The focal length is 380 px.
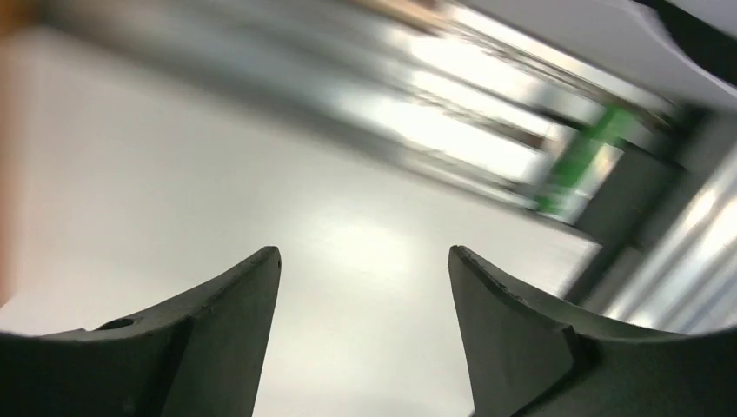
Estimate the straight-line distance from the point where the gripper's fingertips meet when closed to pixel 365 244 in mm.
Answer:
81

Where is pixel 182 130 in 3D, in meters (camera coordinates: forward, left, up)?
(0.200, 0.099, 0.042)

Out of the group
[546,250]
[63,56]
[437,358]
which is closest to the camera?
[63,56]

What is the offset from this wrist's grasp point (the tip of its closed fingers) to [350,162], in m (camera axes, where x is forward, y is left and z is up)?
(0.059, 0.007, 0.043)

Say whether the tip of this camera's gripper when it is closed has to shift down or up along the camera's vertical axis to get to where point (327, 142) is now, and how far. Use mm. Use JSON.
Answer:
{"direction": "up", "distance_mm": 54}

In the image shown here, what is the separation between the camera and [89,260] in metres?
0.23

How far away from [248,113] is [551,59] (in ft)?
0.52

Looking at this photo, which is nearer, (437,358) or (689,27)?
(689,27)

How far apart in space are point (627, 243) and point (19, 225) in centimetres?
37.2

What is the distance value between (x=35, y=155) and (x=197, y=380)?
0.22 meters

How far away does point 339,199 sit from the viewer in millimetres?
218

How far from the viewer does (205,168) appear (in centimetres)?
20.9

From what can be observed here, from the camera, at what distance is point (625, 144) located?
0.21 m

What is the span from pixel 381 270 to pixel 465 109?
10.9cm

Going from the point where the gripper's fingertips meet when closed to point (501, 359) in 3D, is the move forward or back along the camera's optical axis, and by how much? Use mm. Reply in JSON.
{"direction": "back", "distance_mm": 74}

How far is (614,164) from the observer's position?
21.5 cm

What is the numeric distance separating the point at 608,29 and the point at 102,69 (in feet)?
0.84

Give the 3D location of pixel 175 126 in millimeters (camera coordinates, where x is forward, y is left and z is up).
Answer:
(199, 101, 44)

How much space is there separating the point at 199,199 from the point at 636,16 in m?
0.25

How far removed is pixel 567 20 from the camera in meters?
0.19

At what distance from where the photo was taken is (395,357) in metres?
0.27

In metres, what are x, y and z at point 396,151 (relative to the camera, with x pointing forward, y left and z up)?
(0.207, -0.017, 0.032)

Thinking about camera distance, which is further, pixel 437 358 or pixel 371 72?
pixel 437 358

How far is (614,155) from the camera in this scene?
0.697 ft

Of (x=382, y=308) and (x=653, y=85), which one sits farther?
(x=382, y=308)

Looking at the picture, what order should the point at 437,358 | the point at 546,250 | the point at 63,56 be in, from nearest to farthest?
the point at 63,56 → the point at 546,250 → the point at 437,358

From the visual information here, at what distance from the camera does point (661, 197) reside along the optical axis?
224 millimetres
